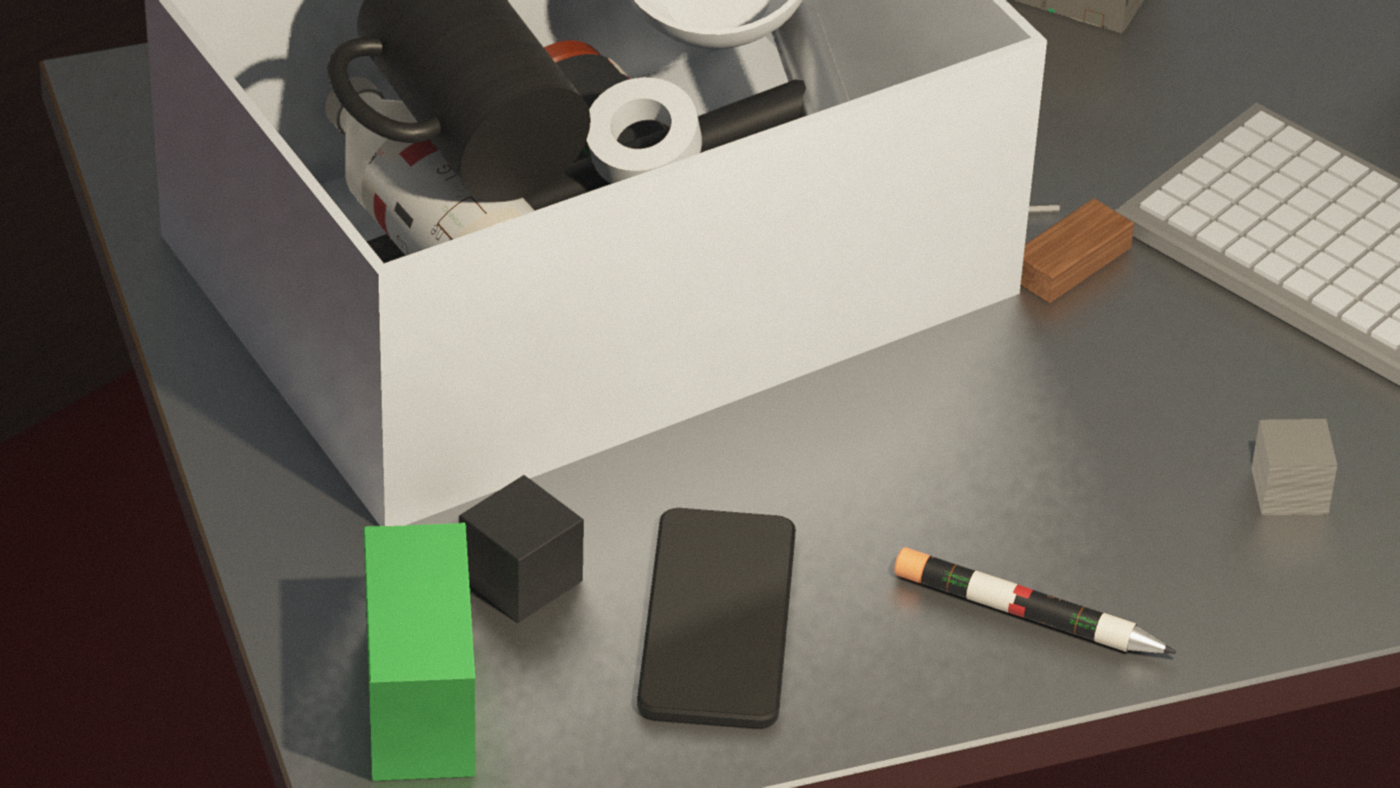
Camera distance of the block at (x=1074, y=249)? The range from the camera to the block at (x=1074, y=249) is 7.4 ft.
Check whether the width of the block at (x=1074, y=249) is under 0.049 ft. (yes/no) No
is the cube at (x=1294, y=467) over 0.079 ft wide
(yes/no) Yes
